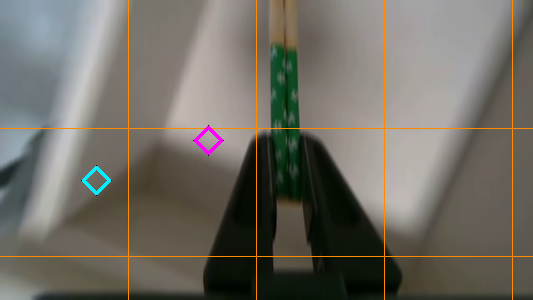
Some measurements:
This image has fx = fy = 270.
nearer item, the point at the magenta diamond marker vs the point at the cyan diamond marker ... The point at the cyan diamond marker
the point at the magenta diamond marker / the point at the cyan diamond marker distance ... 11.4 centimetres
